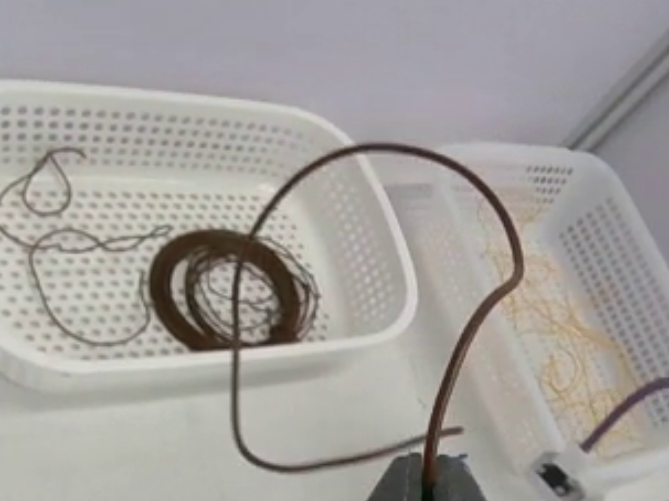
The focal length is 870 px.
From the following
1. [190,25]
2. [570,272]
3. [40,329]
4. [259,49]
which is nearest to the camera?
[40,329]

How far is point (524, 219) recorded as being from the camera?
96.8 cm

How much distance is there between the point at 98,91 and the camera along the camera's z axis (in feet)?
2.338

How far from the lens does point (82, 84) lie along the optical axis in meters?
0.707

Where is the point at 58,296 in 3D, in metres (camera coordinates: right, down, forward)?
(-0.206, 0.037, 0.682)

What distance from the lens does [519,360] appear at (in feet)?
2.368

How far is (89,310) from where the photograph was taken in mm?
686

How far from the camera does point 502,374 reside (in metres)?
0.759

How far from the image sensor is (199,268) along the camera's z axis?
2.468 feet

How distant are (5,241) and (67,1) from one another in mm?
181

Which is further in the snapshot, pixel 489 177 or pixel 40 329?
pixel 489 177

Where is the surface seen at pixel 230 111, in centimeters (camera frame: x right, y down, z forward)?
(-8.5, -11.5, 76.9)

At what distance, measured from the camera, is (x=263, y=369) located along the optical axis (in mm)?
688

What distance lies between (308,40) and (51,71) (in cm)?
20.5

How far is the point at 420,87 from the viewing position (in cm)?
87.5

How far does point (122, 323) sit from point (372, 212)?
0.779ft

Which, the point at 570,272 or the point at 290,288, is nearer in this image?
the point at 290,288

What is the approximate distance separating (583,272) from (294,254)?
0.348m

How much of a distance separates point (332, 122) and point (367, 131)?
0.048m

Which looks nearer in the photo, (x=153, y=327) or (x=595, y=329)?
(x=153, y=327)

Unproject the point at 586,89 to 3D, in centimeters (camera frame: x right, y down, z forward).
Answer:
(28.4, -18.0, 98.0)

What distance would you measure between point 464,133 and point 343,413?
383mm

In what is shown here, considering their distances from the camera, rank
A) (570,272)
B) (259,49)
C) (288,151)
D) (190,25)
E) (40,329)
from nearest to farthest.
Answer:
(40,329), (190,25), (259,49), (288,151), (570,272)
